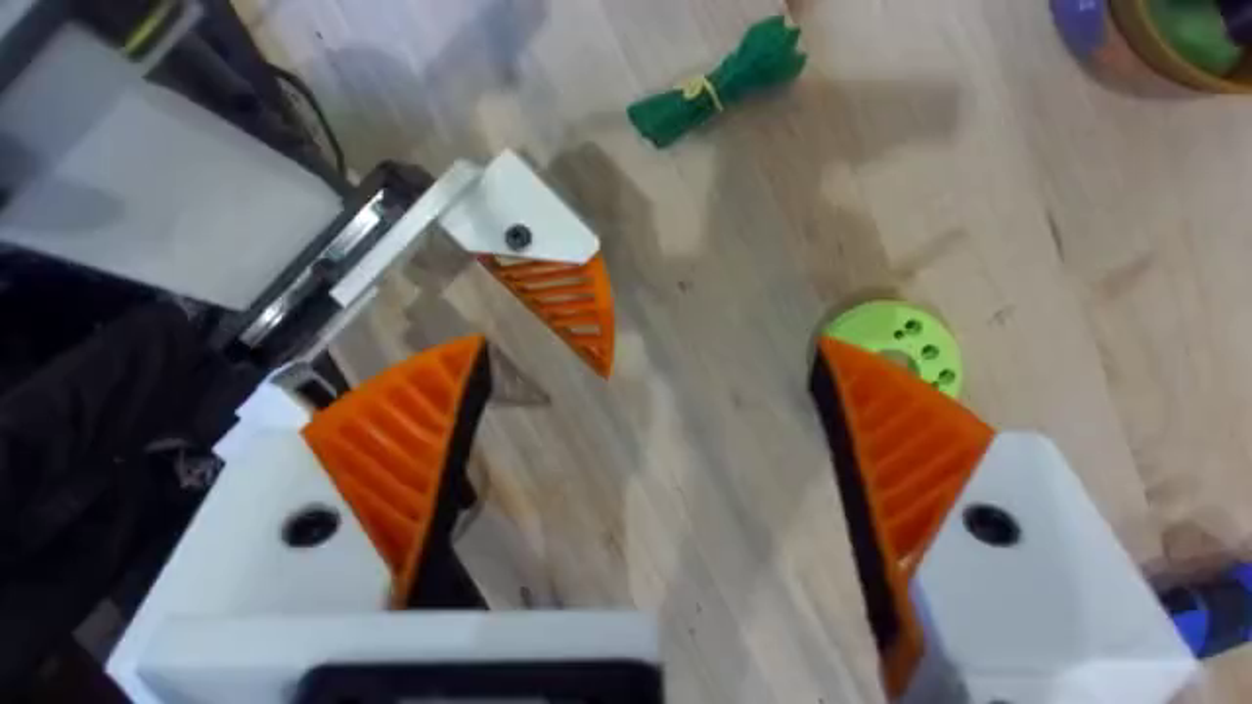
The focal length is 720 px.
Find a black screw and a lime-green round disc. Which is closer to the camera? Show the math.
Black screw: pixel (519, 235), depth ≈ 28.1 cm
Lime-green round disc: pixel (889, 329), depth ≈ 42.3 cm
Depths: 28.1 < 42.3
Answer: black screw
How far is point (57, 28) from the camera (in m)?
0.16
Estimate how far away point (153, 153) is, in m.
0.20
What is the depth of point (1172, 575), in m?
0.47
